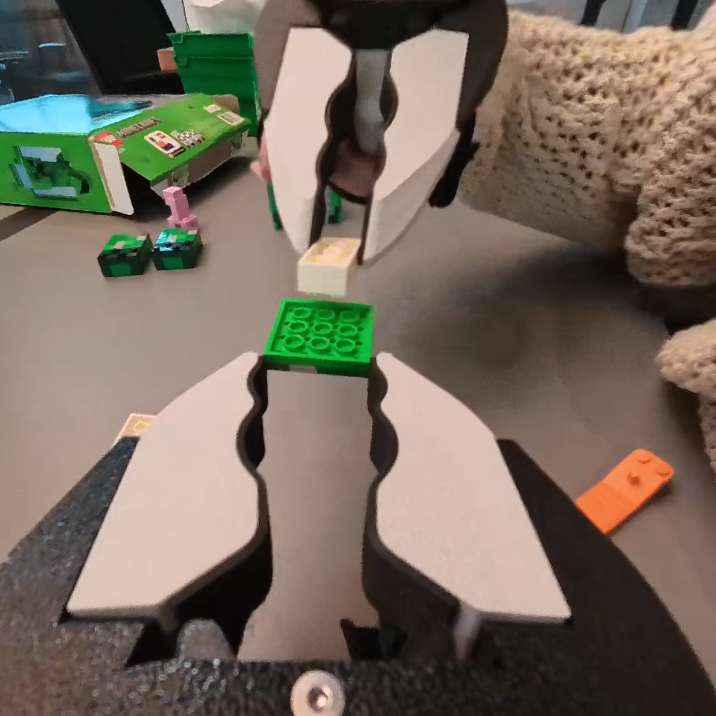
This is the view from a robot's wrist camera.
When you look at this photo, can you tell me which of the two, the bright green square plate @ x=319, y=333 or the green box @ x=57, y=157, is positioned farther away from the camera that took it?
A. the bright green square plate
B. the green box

B. the green box

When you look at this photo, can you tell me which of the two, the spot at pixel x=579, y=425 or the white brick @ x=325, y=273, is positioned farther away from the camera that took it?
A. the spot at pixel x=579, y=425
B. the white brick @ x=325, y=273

A. the spot at pixel x=579, y=425

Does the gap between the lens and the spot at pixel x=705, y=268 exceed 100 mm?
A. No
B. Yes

B. Yes

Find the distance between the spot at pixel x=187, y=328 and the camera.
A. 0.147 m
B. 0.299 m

B. 0.299 m

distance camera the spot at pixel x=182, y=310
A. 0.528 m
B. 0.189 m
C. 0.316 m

C. 0.316 m

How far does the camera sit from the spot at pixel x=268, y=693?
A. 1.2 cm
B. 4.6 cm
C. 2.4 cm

B. 4.6 cm

